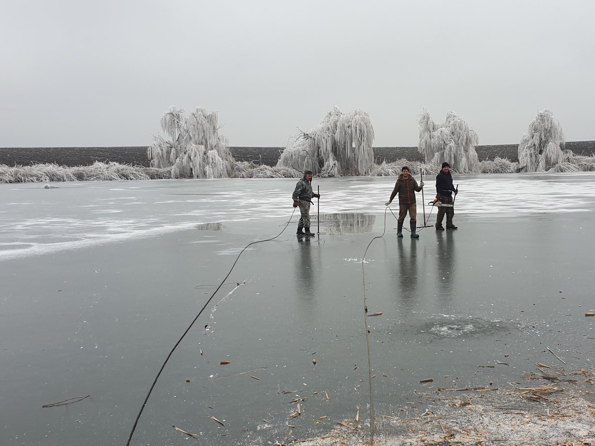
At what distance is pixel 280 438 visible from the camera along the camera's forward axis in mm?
3266

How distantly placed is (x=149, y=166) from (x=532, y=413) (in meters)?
59.6

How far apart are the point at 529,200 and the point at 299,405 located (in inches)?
668

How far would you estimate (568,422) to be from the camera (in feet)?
10.2

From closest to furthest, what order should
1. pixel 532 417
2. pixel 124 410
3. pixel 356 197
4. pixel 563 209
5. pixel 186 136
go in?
pixel 532 417 < pixel 124 410 < pixel 563 209 < pixel 356 197 < pixel 186 136

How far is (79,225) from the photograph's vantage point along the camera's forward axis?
14.7 metres

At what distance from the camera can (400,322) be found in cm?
530

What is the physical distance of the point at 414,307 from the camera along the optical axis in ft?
19.0

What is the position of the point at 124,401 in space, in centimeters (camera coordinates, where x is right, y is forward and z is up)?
(-113, 399, -118)

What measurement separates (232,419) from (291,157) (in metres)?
39.4

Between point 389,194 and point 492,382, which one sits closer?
point 492,382

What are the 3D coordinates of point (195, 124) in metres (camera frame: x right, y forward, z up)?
(-7.53, 44.86, 7.45)

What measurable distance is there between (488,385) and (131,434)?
2253 millimetres

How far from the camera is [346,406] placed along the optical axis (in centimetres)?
359

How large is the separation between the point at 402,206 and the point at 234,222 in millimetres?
4735

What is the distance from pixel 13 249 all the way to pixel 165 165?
37.4 metres

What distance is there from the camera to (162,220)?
15.4 metres

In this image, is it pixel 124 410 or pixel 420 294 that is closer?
pixel 124 410

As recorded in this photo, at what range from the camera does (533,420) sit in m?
3.18

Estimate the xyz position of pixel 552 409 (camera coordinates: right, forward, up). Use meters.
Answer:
(1.54, 3.29, -1.13)

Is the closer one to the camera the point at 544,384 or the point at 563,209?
the point at 544,384

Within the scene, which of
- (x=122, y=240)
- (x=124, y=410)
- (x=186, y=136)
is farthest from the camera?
(x=186, y=136)

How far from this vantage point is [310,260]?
880 cm
